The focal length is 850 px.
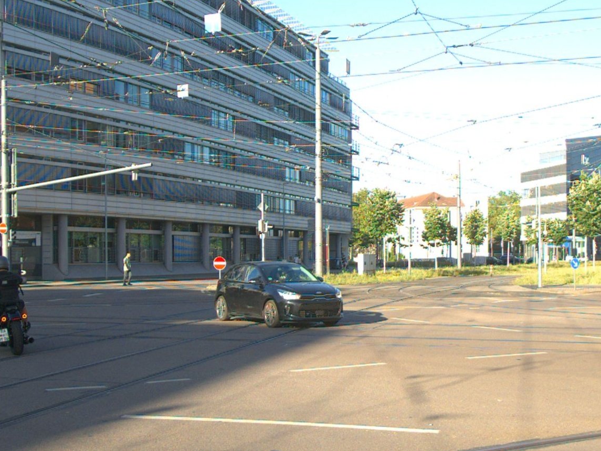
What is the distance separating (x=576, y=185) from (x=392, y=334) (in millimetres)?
42163

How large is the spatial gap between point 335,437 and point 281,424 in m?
0.71

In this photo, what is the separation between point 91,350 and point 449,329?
7.35 metres

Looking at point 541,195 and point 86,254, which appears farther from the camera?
point 86,254

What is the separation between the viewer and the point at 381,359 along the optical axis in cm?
1249

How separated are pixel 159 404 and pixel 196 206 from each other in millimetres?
61976

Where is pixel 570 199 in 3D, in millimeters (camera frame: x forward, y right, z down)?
(54411, 17309, -1565)

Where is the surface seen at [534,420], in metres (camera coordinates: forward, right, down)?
(7.81, 2.16, 1.72)

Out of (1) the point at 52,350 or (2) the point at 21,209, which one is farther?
(2) the point at 21,209

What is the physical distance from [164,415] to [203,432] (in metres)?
0.94

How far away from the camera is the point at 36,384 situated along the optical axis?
34.5ft

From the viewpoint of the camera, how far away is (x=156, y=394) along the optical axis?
9548 mm

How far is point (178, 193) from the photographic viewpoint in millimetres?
68049

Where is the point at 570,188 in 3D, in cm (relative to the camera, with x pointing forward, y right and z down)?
(5521, 1754, -229)

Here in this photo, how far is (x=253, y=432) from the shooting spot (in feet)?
24.2

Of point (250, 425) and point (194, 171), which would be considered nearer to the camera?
point (250, 425)

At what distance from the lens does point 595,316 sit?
21.1m

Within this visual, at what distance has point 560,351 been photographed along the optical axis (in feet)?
44.1

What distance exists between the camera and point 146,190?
64362 mm

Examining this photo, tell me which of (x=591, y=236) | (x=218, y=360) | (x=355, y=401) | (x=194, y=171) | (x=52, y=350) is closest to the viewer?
(x=355, y=401)

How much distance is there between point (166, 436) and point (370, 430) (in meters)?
1.79

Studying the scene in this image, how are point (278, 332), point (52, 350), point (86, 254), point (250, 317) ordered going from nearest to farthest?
point (52, 350)
point (278, 332)
point (250, 317)
point (86, 254)

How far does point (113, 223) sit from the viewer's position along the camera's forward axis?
2473 inches
